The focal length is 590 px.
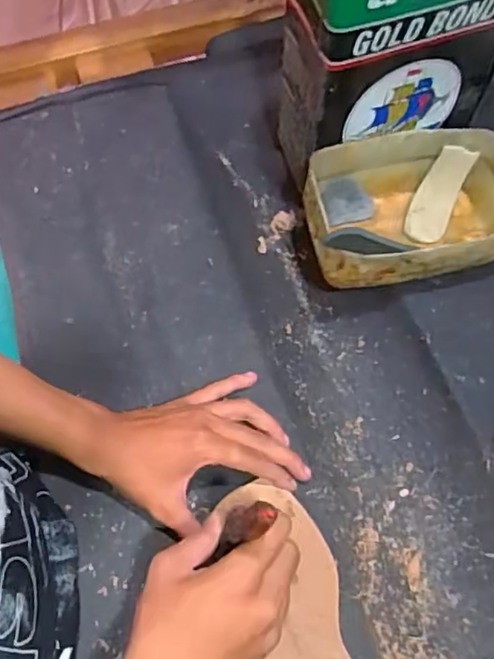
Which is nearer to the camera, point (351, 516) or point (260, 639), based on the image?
point (260, 639)

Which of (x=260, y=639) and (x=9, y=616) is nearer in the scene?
(x=9, y=616)

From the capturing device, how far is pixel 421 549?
0.488m

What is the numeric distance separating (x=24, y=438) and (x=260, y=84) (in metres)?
0.498

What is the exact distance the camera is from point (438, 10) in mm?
484

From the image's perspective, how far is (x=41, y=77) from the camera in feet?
2.349

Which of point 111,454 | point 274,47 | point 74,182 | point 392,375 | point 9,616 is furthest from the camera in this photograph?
point 274,47

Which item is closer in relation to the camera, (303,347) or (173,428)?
(173,428)

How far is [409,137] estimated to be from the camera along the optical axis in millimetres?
583

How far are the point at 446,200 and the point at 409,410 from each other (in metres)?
0.210

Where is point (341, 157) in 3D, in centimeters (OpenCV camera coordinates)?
(8.3, -15.5, 57.7)

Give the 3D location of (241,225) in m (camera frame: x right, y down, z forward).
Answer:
(-0.009, -0.106, 0.638)

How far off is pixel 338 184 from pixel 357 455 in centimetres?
26.0

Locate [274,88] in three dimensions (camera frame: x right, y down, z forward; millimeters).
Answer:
(26, -269, 707)

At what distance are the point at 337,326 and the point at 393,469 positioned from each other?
0.148 metres

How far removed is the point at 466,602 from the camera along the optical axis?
0.468 meters

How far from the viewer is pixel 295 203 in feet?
2.227

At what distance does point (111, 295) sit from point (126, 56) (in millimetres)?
342

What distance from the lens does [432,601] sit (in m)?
0.467

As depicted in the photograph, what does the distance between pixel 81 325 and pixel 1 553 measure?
0.284m

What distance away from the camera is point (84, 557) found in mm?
435

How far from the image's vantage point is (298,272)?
62.6cm

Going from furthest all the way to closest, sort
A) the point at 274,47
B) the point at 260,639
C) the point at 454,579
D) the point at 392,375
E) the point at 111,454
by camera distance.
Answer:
the point at 274,47 → the point at 392,375 → the point at 454,579 → the point at 111,454 → the point at 260,639
